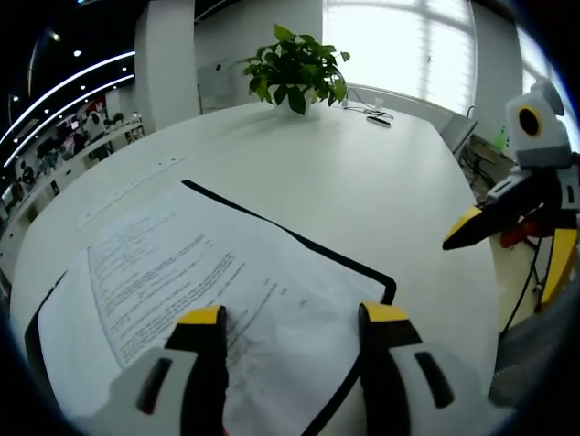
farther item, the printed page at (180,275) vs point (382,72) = point (382,72)
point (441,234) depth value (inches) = 7.2
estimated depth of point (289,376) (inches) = 3.2
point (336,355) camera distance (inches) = 3.5
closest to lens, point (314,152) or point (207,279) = point (207,279)
